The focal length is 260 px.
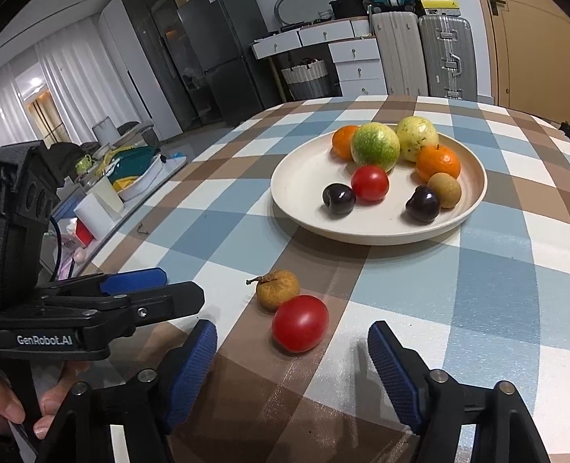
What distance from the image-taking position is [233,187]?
0.33 metres

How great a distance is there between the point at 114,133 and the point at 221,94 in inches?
48.25

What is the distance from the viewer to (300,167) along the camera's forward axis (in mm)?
283

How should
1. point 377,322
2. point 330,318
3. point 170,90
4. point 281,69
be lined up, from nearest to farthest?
point 377,322
point 330,318
point 281,69
point 170,90

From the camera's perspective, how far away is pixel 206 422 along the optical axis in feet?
0.39

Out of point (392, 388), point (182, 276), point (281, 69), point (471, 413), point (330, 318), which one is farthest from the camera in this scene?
point (281, 69)

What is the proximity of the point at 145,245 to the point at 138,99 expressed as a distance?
384.5cm

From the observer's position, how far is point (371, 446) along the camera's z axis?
0.289 feet

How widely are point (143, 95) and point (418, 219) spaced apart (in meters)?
3.97

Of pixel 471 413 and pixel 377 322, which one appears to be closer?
pixel 471 413

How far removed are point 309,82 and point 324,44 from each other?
1.281 ft

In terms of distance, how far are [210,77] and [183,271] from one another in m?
2.53

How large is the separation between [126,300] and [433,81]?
2.09 meters

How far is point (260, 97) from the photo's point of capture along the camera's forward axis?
2.08m

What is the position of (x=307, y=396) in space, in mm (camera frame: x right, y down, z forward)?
(12, 90, 119)

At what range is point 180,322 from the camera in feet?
0.61

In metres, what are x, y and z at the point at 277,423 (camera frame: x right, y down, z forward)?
(-0.005, 0.104, 0.111)

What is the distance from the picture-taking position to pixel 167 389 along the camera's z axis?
0.07 meters

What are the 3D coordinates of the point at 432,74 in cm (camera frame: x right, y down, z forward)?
(104.6, -118.5, 138.1)

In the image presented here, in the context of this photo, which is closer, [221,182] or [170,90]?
[221,182]

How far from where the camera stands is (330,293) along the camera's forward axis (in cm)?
16.7

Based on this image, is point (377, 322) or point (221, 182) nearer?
point (377, 322)

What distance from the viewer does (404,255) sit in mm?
171
